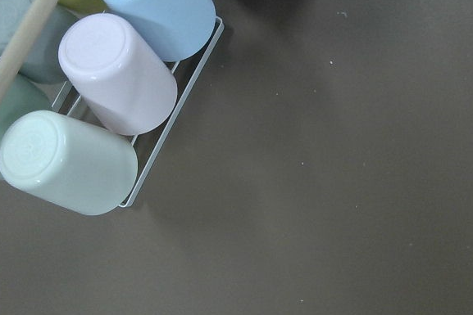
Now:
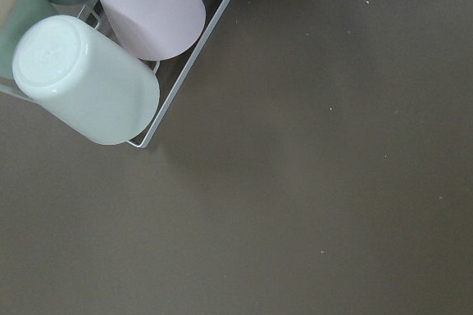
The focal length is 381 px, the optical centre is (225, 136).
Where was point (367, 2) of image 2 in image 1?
[332, 62]
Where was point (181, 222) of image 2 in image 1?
[167, 278]
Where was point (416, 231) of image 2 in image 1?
[389, 279]
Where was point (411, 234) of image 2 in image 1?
[384, 281]
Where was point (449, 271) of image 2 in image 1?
out of view
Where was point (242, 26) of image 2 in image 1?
[216, 89]
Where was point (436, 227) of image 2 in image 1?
[408, 274]
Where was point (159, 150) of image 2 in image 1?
[144, 209]
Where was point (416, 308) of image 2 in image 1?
out of view
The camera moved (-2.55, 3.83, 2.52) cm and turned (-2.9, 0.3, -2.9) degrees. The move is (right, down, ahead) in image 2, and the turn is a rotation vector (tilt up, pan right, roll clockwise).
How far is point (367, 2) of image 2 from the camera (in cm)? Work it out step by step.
In image 1: (332, 62)
Lens distortion: small
With the camera's turn undone = (332, 62) rotated by (2.9, -0.3, 2.9) degrees = (335, 47)
Parallax in y = 47 - 2 = 45 px
Pixels from centre = 47 - 136 = -89 px
Depth = (focal length * move down - pixels from centre * move ahead) / parallax = (381 * 3.83 - (-89) * 2.52) / 45 = (1459.23 - (-224.28)) / 45 = 1683.51 / 45 = 37.4 cm
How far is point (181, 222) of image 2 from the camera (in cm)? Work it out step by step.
In image 1: (167, 278)
Lens distortion: small
With the camera's turn undone = (167, 278) rotated by (2.9, -0.3, 2.9) degrees = (159, 253)
Parallax in y = 253 - 222 = 31 px
Pixels from centre = 253 - 136 = 117 px
Depth = (focal length * move down - pixels from centre * move ahead) / parallax = (381 * 3.83 - 117 * 2.52) / 31 = (1459.23 - 294.84) / 31 = 1164.39 / 31 = 37.6 cm
